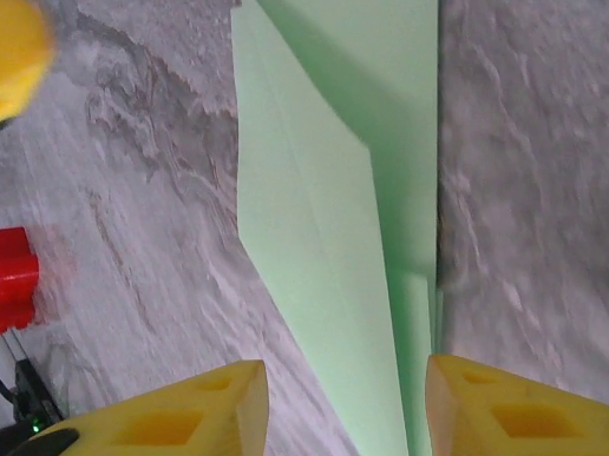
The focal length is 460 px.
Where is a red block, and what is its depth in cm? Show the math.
Position in the image: (6, 266)
Endpoints: (1, 229), (17, 328)
Size in pixels = √((17 − 1)² + (328 − 229)²) = 100 px
Actual size ≈ 9.6 cm
Depth = focal length × actual size ÷ size in pixels = 460 × 9.6 ÷ 100 = 44.2 cm
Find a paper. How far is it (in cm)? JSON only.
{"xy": [336, 46], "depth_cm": 15.9}
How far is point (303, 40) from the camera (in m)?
0.169
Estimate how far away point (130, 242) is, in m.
0.281
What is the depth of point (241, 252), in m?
0.206
